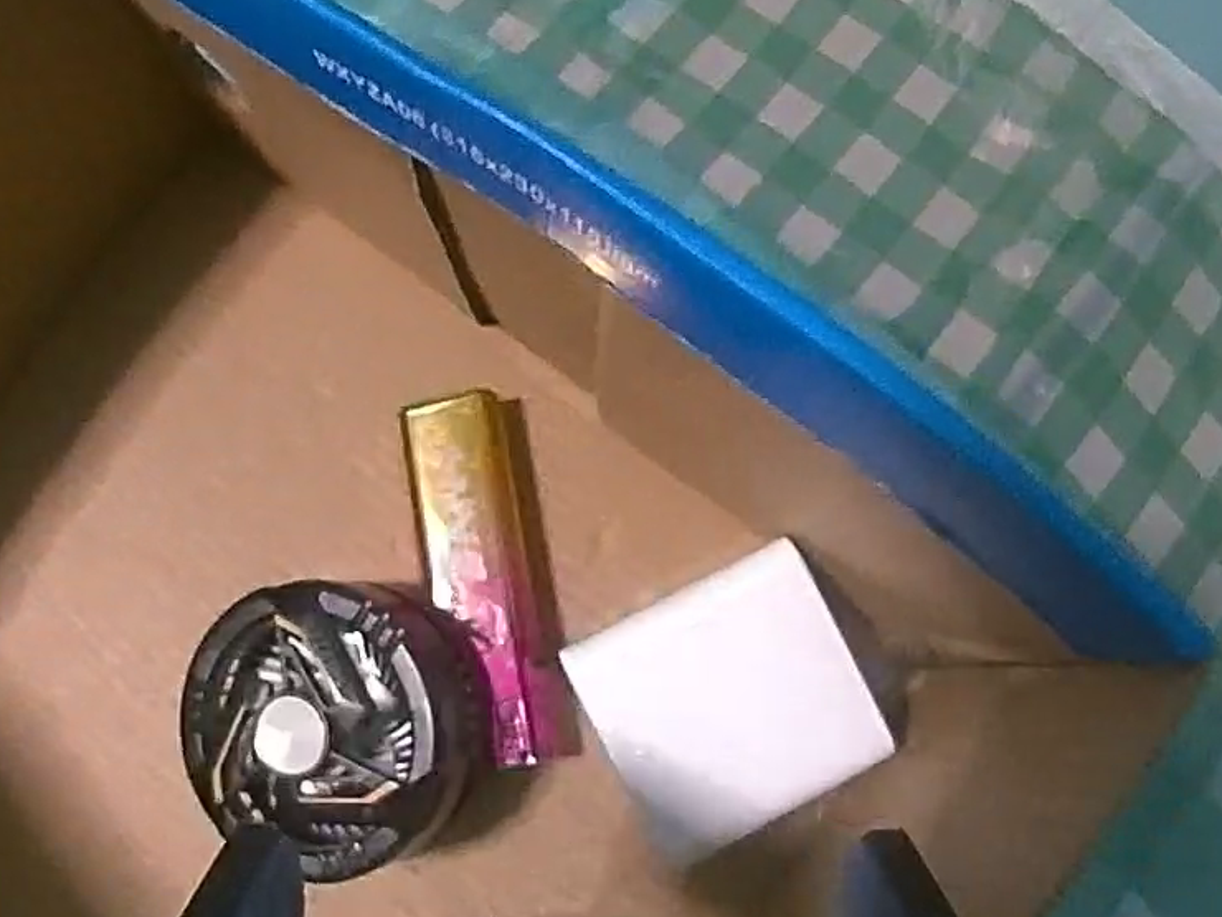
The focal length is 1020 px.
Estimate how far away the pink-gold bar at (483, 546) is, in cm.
21.0
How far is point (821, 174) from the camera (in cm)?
57.5
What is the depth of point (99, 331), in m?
0.227
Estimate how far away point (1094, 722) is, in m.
0.120
